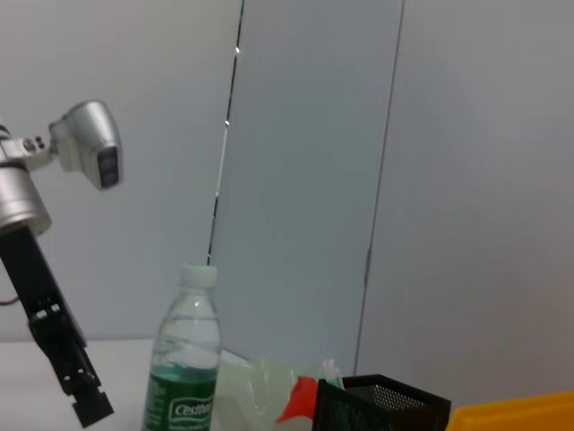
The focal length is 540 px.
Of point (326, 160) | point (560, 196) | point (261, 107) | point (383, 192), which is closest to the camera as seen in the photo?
point (560, 196)

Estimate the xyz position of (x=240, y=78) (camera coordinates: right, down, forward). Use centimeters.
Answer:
(-8.7, -25.7, 102.6)

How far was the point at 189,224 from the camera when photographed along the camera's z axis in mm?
1004

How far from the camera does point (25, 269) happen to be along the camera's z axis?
41.3cm

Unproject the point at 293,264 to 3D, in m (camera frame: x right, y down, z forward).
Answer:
(0.010, 0.075, 0.841)

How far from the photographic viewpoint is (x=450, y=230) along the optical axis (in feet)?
2.064

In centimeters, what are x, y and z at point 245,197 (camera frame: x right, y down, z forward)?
(-7.3, -3.2, 96.5)

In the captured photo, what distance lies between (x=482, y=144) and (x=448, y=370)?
0.255 m

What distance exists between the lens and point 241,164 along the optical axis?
989mm

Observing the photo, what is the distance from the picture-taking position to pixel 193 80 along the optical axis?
99.3cm

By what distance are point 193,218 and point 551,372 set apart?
661 mm

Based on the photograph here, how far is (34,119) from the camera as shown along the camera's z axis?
0.839 meters

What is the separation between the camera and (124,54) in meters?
0.916

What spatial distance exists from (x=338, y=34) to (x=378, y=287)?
0.387 meters

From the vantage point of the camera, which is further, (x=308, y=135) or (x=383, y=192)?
(x=308, y=135)

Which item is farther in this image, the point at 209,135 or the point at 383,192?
the point at 209,135

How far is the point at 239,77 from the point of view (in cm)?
102.9

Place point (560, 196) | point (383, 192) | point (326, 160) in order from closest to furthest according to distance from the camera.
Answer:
point (560, 196) → point (383, 192) → point (326, 160)

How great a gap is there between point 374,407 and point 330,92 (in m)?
0.552

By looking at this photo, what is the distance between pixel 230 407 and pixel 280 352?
35.3 cm

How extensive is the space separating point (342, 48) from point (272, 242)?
32.0 cm

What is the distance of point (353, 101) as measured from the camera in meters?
0.783

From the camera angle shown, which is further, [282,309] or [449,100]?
[282,309]
